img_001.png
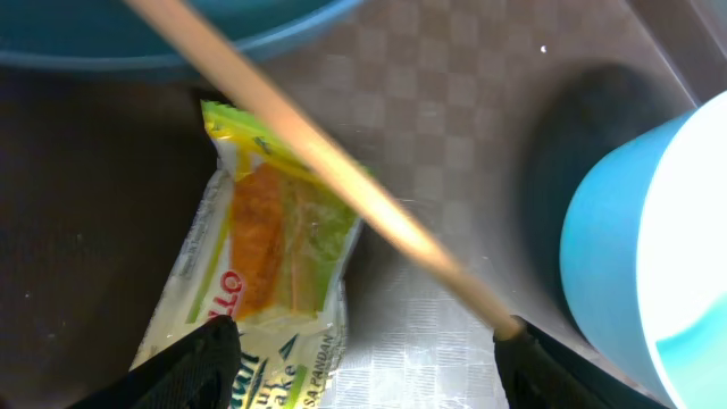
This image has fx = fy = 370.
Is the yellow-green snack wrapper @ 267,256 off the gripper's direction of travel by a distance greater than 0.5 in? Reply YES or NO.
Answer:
YES.
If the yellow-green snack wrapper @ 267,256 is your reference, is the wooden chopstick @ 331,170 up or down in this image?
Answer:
up
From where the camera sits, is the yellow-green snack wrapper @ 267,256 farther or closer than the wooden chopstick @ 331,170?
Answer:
farther
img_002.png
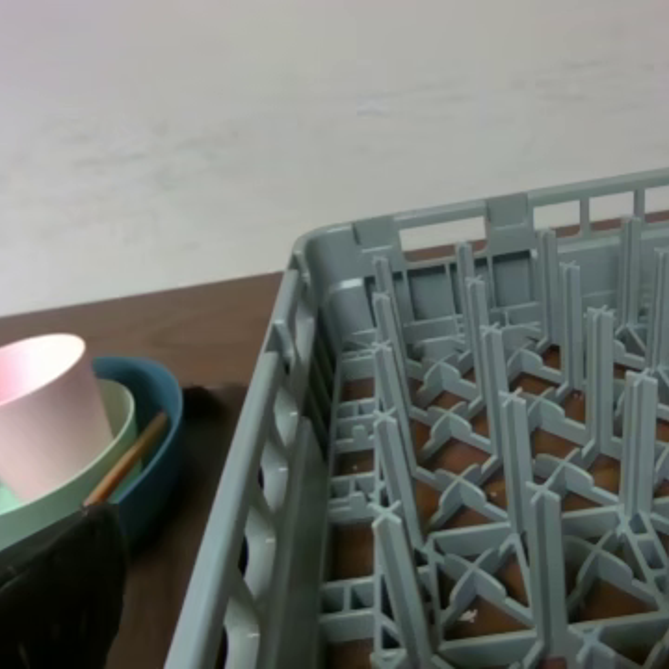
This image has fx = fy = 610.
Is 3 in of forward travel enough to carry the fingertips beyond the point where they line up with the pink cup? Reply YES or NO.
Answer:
NO.
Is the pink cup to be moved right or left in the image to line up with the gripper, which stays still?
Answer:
right
